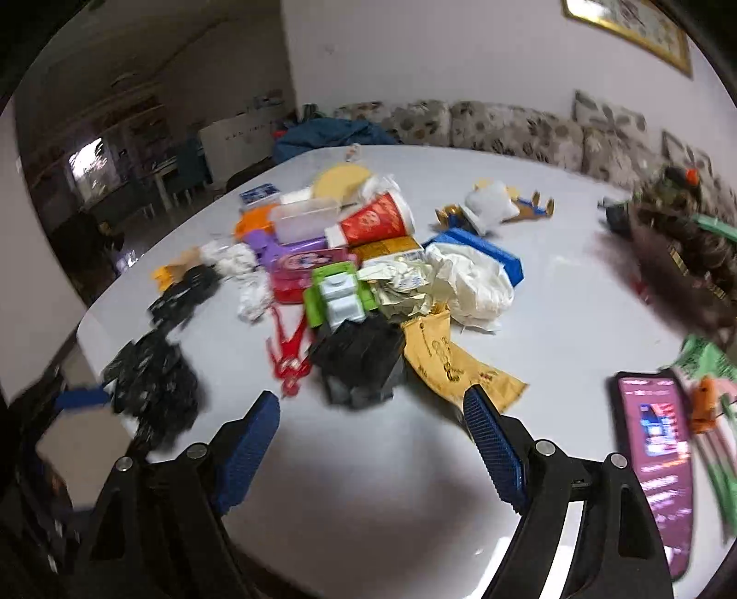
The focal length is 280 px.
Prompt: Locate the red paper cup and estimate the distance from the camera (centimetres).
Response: <378, 221>, 24.7 cm

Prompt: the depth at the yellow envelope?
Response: 14.2 cm.

